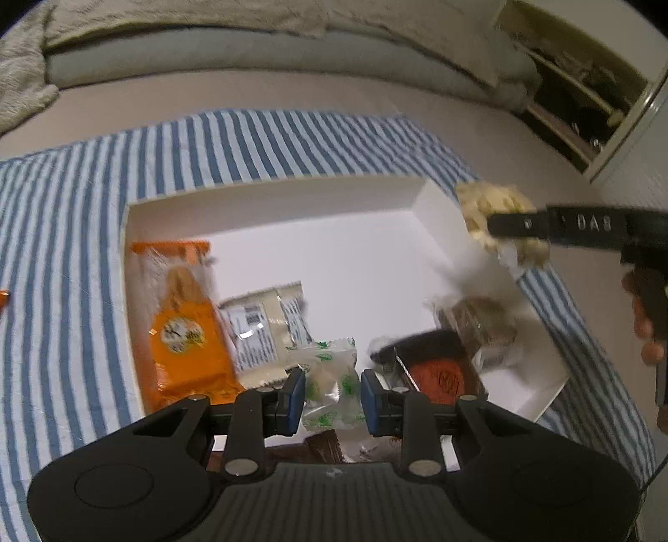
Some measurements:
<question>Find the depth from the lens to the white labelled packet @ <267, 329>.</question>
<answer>203 millimeters</answer>
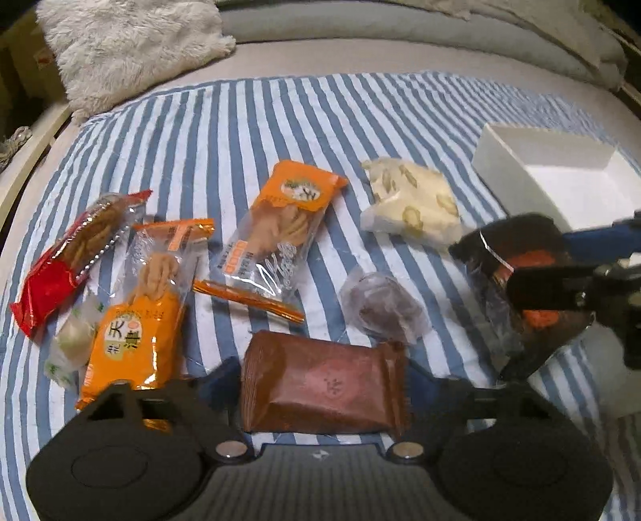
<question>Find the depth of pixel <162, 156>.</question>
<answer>236 millimeters</answer>
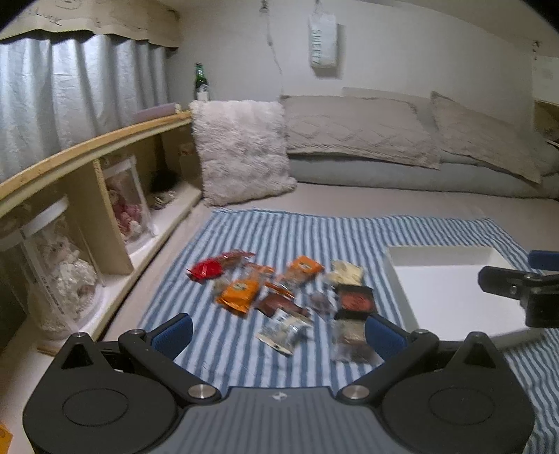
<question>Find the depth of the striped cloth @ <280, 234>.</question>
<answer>679 millimeters</answer>
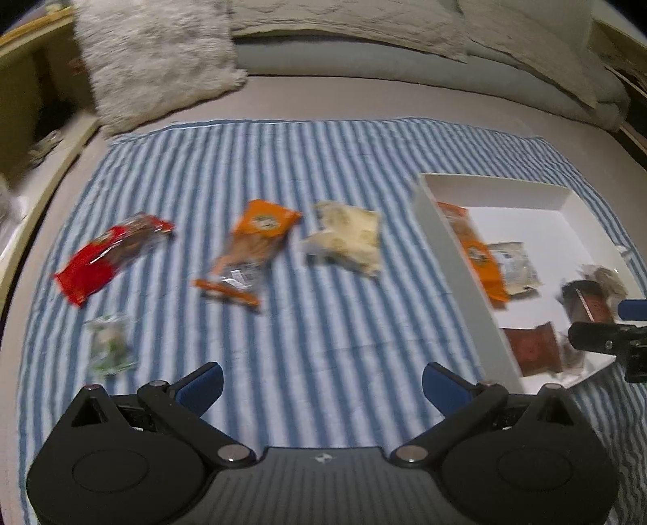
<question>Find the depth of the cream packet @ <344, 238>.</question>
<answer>295 millimeters</answer>
